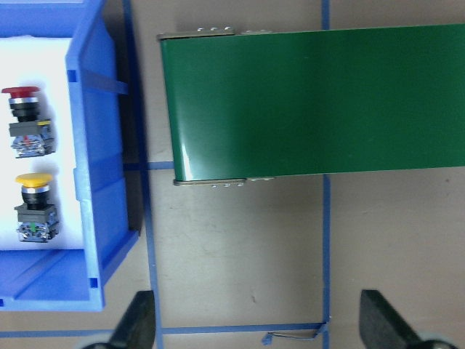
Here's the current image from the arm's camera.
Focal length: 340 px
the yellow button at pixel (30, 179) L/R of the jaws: left
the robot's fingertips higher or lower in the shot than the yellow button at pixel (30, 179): lower
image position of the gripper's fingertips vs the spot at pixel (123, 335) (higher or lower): higher
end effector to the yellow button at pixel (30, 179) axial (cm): 22.6
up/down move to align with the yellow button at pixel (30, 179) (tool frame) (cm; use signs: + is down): -2.7
